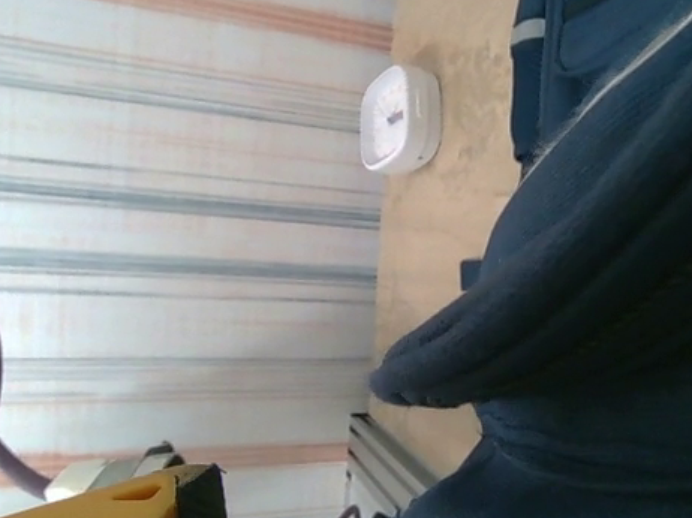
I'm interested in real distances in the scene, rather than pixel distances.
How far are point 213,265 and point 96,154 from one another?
16.9 centimetres

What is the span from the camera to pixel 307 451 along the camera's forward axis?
0.735 meters

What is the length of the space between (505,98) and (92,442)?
56.2 centimetres

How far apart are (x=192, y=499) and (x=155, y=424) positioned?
2.130ft

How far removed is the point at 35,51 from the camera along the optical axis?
0.631m

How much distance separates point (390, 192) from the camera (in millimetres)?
655

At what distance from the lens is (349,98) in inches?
28.59

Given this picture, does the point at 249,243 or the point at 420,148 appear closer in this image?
the point at 420,148

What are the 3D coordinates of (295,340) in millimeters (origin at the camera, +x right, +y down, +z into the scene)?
(-60, 100, 723)

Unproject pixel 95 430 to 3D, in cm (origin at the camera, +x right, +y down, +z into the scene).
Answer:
(-27.7, 19.0, 66.4)

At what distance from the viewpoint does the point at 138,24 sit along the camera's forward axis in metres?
0.656

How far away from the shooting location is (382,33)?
73.3 cm

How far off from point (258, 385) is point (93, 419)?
0.598ft

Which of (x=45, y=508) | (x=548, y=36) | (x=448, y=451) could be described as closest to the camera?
(x=45, y=508)

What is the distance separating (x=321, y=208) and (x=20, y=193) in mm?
320

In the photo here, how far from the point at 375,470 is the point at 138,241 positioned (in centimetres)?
36.7

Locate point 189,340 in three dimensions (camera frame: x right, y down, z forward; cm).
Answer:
(-17.9, 9.4, 68.8)

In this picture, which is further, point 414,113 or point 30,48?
point 30,48

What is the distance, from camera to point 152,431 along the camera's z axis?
2.234 ft

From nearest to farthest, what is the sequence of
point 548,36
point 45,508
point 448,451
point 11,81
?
point 45,508
point 548,36
point 448,451
point 11,81

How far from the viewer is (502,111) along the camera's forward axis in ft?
1.431

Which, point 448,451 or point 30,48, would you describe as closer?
point 448,451

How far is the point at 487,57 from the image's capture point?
1.521 feet
